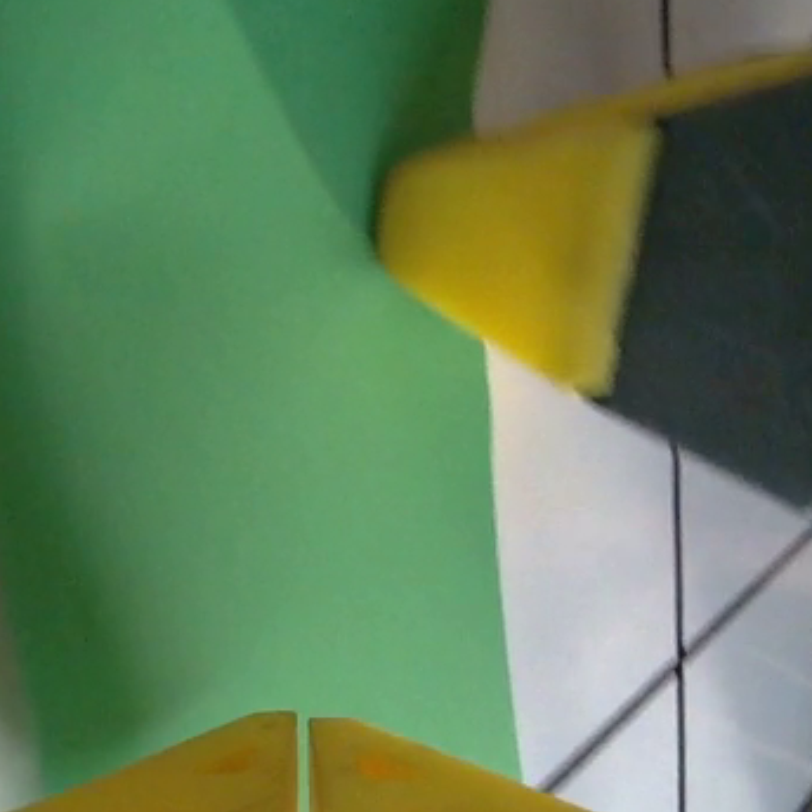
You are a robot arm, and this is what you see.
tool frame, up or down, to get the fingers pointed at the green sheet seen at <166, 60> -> up
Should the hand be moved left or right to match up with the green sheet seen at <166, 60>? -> left
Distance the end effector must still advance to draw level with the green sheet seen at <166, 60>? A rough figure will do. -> about 5cm
